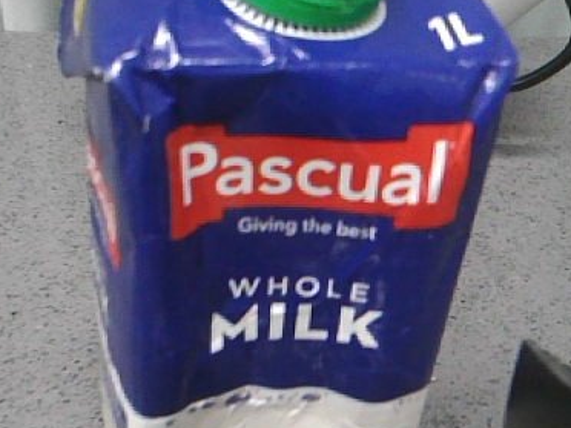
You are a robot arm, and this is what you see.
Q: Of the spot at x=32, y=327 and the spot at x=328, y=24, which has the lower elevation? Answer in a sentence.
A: Of the spot at x=32, y=327 and the spot at x=328, y=24, the spot at x=32, y=327 is lower.
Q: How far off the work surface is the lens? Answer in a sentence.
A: The lens's height over the work surface is 24.0 cm.
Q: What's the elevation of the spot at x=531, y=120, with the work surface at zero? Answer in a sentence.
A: The spot at x=531, y=120 is 0.0 cm above the work surface.
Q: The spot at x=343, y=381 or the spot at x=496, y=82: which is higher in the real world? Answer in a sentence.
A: Of the spot at x=343, y=381 and the spot at x=496, y=82, the spot at x=496, y=82 is higher.
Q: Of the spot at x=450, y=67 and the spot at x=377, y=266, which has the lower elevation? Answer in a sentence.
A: Of the spot at x=450, y=67 and the spot at x=377, y=266, the spot at x=377, y=266 is lower.
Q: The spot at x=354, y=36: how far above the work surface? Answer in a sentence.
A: Relative to the work surface, the height of the spot at x=354, y=36 is 18.9 cm.
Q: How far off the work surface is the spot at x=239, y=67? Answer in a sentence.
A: Measured up from the work surface, the spot at x=239, y=67 is at 18.7 cm.
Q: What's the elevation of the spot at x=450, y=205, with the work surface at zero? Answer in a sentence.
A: Relative to the work surface, the height of the spot at x=450, y=205 is 16.0 cm.
